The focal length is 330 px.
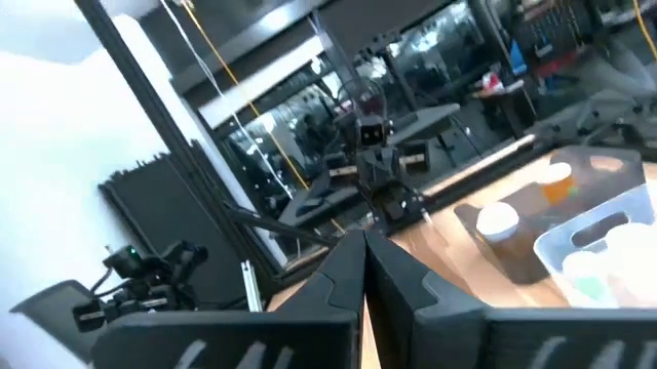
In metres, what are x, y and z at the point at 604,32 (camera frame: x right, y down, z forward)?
(1.651, -0.936, 2.025)

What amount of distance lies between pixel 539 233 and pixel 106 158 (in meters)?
3.64

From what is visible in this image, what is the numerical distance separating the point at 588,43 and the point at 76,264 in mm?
3846

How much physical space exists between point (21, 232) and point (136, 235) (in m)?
0.78

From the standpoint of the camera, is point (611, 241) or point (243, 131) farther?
point (243, 131)

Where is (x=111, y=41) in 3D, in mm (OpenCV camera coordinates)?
(-490, -311, 716)

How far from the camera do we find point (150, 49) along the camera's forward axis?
3.74m

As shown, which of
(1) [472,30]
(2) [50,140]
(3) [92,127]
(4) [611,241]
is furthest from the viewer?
(1) [472,30]

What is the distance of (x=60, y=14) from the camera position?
2.99m

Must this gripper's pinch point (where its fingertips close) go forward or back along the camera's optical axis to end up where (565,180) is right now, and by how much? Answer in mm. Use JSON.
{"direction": "forward", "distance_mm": 342}

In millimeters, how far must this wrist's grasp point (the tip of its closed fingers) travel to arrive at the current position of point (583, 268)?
326

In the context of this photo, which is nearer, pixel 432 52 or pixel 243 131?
pixel 432 52

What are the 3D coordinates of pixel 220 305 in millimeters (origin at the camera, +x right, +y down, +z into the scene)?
(-312, 330, 892)

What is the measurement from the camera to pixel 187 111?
12.759ft

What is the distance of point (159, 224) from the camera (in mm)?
2952

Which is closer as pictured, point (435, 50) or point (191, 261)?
point (191, 261)

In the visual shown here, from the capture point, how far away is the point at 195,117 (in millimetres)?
3925

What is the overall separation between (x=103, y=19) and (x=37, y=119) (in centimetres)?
278.4

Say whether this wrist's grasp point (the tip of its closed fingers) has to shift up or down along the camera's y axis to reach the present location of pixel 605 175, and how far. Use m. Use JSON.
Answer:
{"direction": "up", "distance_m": 0.029}

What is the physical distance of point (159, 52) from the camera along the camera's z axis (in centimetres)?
378.7

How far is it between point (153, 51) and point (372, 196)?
4.00 metres

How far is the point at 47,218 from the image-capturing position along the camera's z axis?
96.03 inches

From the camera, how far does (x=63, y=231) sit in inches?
98.02

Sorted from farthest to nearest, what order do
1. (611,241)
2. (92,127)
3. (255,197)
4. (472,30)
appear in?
1. (255,197)
2. (472,30)
3. (92,127)
4. (611,241)

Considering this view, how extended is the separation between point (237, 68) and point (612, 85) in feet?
11.71

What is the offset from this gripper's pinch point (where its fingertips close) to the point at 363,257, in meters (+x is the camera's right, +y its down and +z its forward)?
(-0.004, 0.000, -0.026)

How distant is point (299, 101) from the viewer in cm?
384.2
